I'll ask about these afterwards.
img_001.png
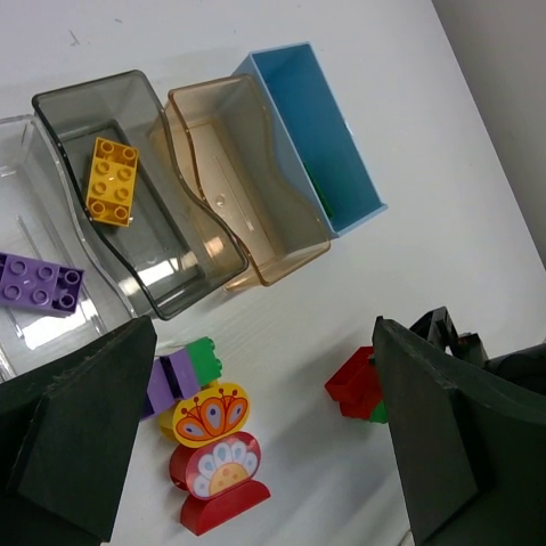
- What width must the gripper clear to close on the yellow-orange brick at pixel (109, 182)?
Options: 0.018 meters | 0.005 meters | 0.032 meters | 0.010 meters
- 0.032 meters
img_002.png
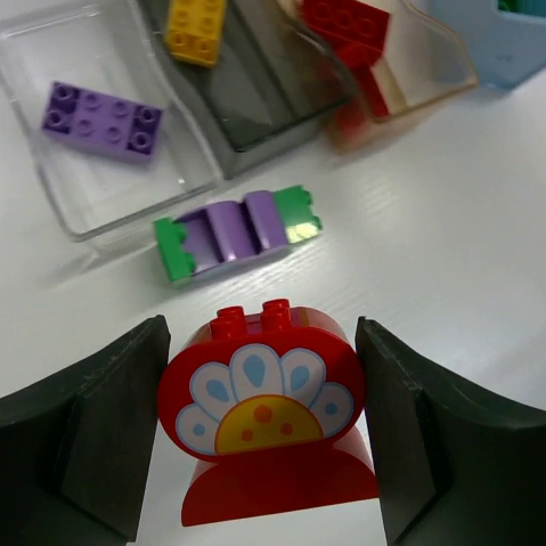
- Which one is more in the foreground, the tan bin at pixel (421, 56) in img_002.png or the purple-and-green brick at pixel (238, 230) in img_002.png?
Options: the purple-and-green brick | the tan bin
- the purple-and-green brick
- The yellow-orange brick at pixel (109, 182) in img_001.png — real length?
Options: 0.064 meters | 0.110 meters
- 0.064 meters
